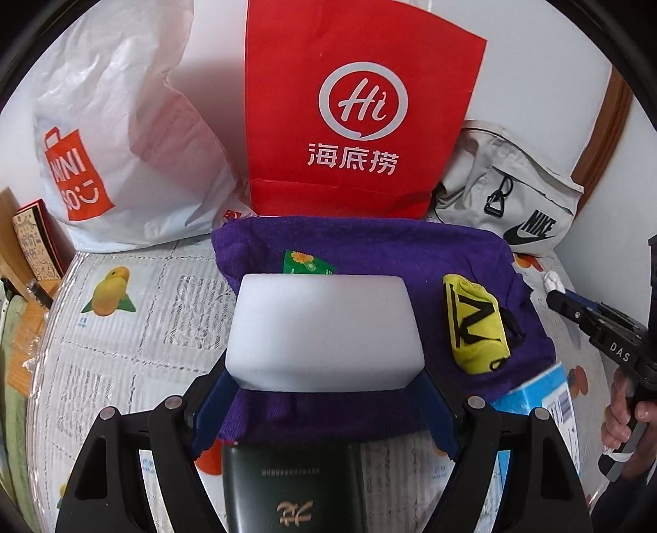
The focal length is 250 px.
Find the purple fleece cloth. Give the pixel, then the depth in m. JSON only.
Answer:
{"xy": [369, 253], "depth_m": 0.278}

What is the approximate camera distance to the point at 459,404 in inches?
2.73

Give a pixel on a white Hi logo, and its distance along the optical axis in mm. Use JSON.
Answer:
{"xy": [357, 119], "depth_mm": 203}

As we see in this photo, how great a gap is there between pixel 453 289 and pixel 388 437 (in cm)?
17.1

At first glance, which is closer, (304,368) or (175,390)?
(304,368)

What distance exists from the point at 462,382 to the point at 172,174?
1.074ft

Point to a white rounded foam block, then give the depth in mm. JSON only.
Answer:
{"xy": [323, 332], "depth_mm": 98}

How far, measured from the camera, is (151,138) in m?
0.140

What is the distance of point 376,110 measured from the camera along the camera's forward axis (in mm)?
195

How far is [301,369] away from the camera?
9.0cm

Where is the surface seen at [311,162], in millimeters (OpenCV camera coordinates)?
(-14, -130, 245)

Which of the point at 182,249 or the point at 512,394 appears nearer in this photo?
the point at 512,394

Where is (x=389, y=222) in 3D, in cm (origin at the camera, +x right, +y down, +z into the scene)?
(7.3, -7.1, 27.1)

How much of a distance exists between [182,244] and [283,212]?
0.128 meters

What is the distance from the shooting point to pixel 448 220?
0.336 m

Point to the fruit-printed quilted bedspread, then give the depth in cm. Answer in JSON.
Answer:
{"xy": [123, 344], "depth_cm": 18.0}

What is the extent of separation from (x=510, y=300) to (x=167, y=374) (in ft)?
1.251

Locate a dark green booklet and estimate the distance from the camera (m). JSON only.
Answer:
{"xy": [293, 488], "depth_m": 0.099}

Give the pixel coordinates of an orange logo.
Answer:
[81, 179]

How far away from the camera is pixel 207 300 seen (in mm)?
224

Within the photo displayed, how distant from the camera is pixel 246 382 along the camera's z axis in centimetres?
9.4

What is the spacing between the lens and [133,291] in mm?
213

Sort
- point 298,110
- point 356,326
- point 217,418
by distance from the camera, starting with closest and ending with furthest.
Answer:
point 217,418 < point 356,326 < point 298,110
